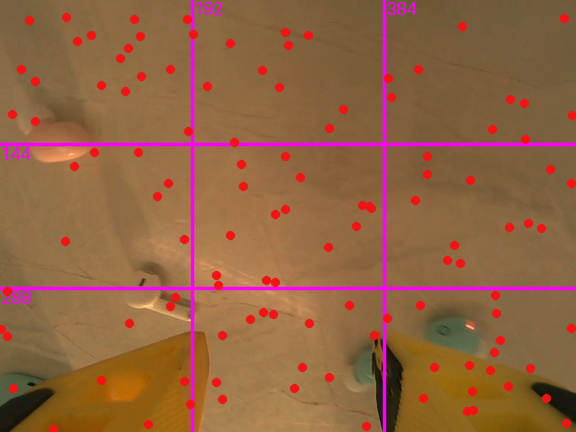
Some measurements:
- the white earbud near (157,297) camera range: 16cm.
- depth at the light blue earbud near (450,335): 14cm.
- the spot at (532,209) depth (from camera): 13cm.
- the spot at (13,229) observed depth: 16cm.
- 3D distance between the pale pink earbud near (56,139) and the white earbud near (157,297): 8cm.
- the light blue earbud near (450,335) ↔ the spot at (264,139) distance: 11cm.
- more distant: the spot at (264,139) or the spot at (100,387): The spot at (264,139).
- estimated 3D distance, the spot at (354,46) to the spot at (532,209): 9cm.
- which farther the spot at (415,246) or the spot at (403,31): The spot at (415,246).
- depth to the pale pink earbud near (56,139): 13cm.
